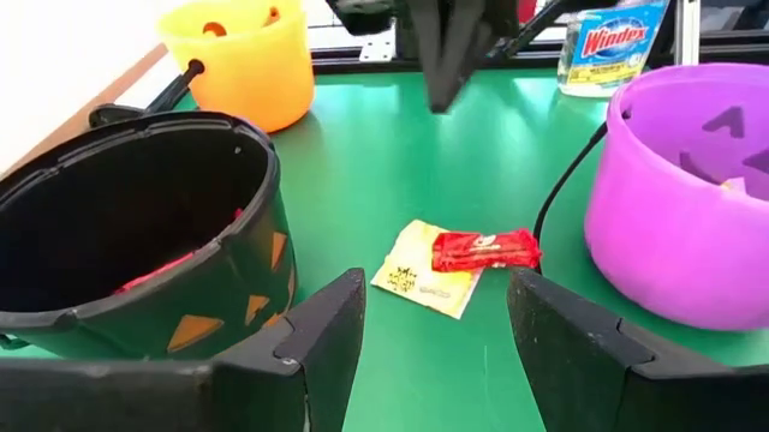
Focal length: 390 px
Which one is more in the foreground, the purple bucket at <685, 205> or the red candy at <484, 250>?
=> purple bucket
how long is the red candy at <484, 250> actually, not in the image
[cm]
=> 8.8
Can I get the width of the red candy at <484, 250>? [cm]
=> 2.8
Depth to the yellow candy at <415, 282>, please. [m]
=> 0.323
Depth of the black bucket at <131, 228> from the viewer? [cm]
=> 30.5
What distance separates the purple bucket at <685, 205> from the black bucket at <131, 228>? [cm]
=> 38.1
